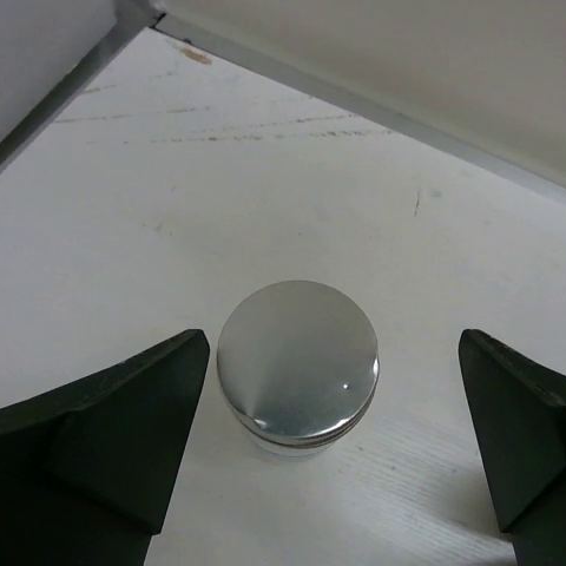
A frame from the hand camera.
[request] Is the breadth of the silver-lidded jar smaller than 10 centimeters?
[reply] yes
